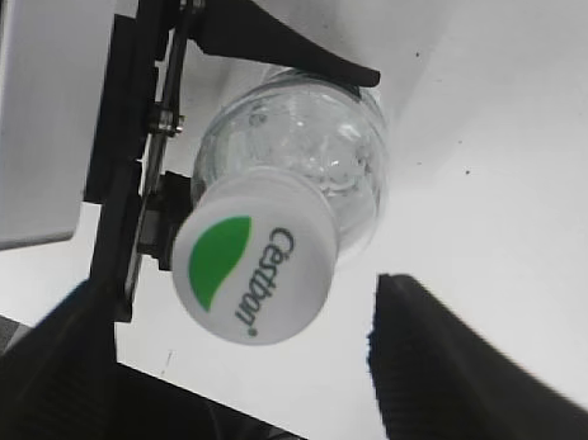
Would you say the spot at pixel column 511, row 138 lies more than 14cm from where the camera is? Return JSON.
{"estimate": true}
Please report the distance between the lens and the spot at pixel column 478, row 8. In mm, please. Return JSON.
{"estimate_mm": 258}
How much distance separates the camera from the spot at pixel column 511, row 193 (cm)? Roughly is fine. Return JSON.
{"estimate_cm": 28}
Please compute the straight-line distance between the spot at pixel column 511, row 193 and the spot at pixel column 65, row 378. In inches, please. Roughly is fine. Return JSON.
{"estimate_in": 9}
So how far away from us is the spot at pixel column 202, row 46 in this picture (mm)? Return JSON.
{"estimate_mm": 201}
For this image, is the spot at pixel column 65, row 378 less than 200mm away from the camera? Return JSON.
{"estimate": true}
